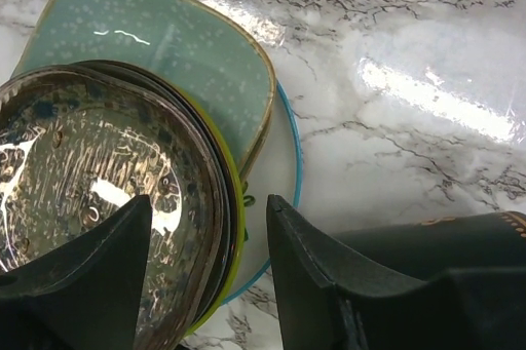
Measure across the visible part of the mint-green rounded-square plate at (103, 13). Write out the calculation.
Actual span ≈ 13.3 cm
Opposite edges: (43, 10), (270, 112)
Span in pixels = √((270 − 43)² + (112 − 10)²) = 249 px
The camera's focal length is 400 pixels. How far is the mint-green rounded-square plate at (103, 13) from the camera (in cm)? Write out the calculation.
Distance from the camera = focal length × actual span / span in pixels = 400 × 13.3 / 249 = 21.4 cm
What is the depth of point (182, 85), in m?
0.221
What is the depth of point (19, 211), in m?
0.221
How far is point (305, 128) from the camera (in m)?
0.259
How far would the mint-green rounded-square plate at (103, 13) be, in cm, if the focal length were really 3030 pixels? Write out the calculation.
Distance from the camera = focal length × actual span / span in pixels = 3030 × 13.3 / 249 = 161.8 cm
